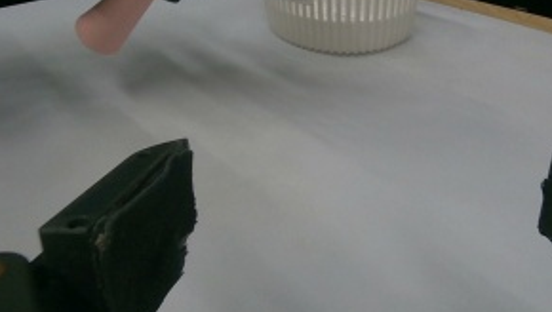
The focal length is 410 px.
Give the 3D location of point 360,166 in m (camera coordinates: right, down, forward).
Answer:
(0.051, 0.006, 0.244)

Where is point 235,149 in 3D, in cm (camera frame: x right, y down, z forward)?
(-2.5, -0.4, 26.8)

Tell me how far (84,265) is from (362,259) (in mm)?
149

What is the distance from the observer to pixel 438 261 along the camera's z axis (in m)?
0.187

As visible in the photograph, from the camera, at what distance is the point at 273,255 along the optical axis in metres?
0.200

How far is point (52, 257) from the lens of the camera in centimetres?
6.7

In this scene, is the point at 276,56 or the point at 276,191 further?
the point at 276,56

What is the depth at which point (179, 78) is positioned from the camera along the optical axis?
0.348 m

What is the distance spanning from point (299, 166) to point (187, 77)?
15.2cm

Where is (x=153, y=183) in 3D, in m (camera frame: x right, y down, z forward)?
(-0.022, 0.005, 0.079)

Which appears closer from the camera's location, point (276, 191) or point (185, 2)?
point (276, 191)

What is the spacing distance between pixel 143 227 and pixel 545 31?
0.436 meters

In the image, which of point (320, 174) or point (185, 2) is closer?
point (320, 174)

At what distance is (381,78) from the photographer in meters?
0.322

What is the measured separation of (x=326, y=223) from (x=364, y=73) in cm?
16.4

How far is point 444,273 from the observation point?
182 mm

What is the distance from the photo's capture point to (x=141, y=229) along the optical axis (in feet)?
0.249

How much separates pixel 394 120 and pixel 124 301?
235 millimetres

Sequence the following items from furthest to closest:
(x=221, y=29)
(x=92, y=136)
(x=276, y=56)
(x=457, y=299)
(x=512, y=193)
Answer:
1. (x=221, y=29)
2. (x=276, y=56)
3. (x=92, y=136)
4. (x=512, y=193)
5. (x=457, y=299)

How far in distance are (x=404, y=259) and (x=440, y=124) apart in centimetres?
11.7

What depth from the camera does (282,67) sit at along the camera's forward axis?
1.149 feet

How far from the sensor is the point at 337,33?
341mm

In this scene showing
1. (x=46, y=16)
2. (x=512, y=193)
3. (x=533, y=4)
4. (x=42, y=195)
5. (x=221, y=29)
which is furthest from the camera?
(x=533, y=4)
